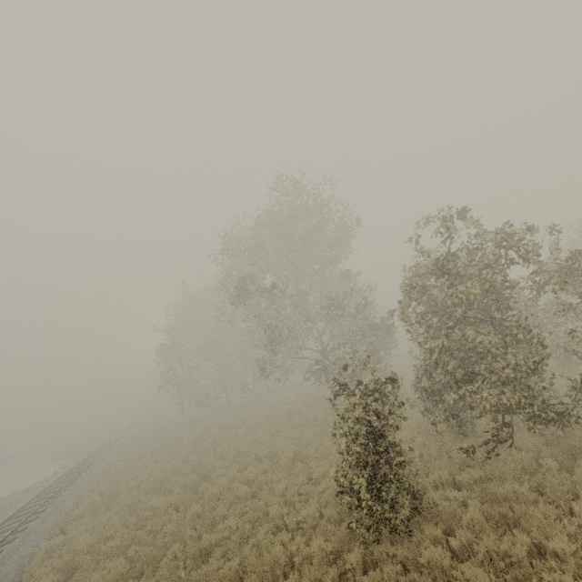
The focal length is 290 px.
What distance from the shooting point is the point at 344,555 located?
6.43m

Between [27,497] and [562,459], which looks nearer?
[562,459]

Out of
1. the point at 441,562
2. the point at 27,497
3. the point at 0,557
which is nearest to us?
the point at 441,562

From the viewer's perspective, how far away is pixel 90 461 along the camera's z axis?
1065 inches

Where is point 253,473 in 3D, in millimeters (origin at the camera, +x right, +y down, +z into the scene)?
(-1604, 7749, 12367)

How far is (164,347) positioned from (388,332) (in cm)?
2998

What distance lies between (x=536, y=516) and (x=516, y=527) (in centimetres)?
70

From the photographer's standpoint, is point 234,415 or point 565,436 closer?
point 565,436

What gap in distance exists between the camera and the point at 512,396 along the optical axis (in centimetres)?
711

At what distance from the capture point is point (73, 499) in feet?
56.2

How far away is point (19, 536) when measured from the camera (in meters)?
13.4

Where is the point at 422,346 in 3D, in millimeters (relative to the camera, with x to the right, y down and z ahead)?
(4484, 1908, 9930)

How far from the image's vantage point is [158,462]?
68.5 feet

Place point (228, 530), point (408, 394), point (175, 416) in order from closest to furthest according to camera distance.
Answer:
point (228, 530), point (408, 394), point (175, 416)

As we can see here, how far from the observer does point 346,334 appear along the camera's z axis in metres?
19.1

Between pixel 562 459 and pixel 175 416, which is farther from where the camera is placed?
pixel 175 416

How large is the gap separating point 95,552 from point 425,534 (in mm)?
11359

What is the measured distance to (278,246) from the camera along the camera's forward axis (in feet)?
69.4

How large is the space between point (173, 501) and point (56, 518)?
25.5ft

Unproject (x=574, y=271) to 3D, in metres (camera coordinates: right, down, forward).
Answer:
(8.64, -0.60, 8.88)

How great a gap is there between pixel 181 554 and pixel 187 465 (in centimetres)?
1048

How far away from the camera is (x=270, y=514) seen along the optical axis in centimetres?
879

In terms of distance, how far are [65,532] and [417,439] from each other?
16.0 meters
